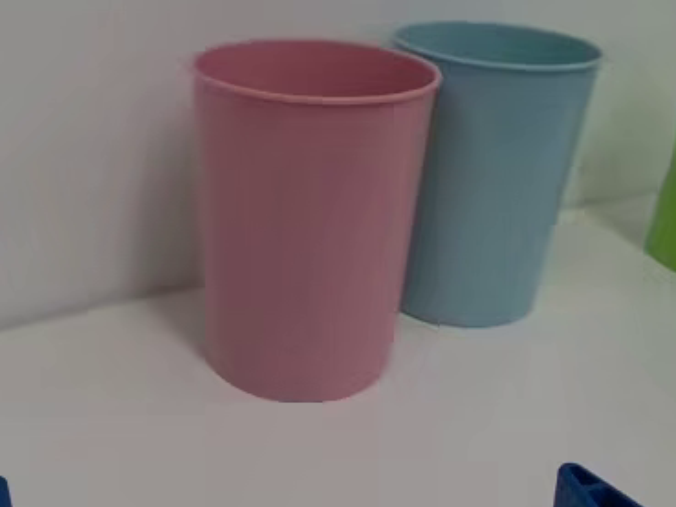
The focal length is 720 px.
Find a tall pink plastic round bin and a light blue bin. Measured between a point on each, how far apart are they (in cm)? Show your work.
Tall pink plastic round bin: at (306, 185), depth ≈ 42.9 cm
Light blue bin: at (504, 125), depth ≈ 51.2 cm
Gap in the image plane ≈ 15.3 cm
Depth gap = 51.2 - 42.9 = 8.3 cm
Straight-line distance = √(gap in the image plane² + depth gap²) = √(15.3² + 8.3²) = 17.4 cm
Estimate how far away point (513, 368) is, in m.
0.560
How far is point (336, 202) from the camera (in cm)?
43.7
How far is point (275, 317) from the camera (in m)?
0.482
